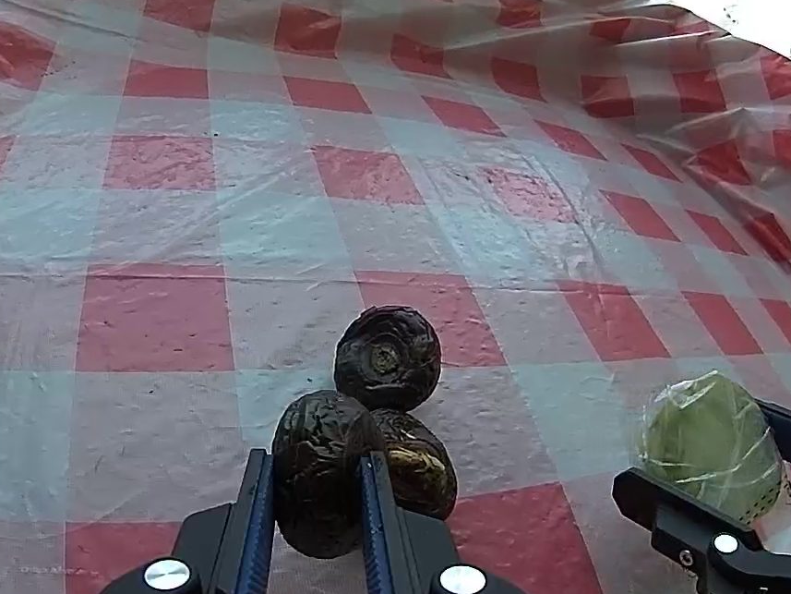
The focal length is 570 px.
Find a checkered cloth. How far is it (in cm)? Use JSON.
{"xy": [134, 161], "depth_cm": 27.5}
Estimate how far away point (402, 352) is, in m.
0.189
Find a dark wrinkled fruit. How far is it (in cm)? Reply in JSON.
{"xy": [318, 503], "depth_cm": 11.6}
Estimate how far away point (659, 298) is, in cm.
30.0
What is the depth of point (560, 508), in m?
0.186
